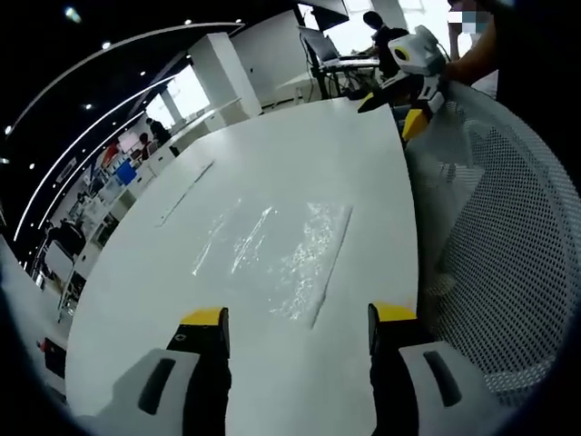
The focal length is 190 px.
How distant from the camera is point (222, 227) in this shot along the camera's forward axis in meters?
0.339

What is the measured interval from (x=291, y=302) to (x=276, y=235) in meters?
0.107

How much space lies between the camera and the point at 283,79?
3.772 metres

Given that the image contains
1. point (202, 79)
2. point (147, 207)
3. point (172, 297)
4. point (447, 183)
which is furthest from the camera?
point (202, 79)

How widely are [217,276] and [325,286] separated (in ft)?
0.534

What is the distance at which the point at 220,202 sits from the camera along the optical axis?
0.407 meters

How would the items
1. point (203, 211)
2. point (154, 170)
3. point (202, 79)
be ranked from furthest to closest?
1. point (202, 79)
2. point (154, 170)
3. point (203, 211)

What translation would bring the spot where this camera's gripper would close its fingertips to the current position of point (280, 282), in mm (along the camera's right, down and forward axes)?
(-15, 28, 100)

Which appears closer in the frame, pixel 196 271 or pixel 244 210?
pixel 196 271

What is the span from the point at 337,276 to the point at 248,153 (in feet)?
1.550

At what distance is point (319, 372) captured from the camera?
5.47 inches

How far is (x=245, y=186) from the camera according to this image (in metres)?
0.409

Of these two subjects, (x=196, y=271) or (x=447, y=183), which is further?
(x=196, y=271)

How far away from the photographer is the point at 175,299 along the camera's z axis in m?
0.256

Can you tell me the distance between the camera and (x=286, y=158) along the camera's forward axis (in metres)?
0.436

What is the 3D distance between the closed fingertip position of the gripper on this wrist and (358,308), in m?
0.092

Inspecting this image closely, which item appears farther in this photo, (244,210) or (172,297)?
(244,210)

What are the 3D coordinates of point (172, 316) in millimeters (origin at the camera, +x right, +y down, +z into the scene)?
(-197, 158, 233)

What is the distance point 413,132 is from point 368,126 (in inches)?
10.07

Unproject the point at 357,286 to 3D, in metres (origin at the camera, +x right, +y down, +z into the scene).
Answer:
(0.066, 0.073, 0.190)

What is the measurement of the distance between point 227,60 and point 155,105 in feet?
9.453

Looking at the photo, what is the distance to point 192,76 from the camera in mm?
3328

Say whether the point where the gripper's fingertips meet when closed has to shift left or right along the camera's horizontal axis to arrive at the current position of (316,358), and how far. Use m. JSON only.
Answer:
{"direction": "right", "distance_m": 0.023}

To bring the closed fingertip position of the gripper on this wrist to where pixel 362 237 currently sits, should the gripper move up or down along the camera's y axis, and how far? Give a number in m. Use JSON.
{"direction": "up", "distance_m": 0.027}

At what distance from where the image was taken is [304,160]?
15.87 inches

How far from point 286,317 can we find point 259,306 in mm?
39

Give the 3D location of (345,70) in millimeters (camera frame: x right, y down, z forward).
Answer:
(224, -663, 652)
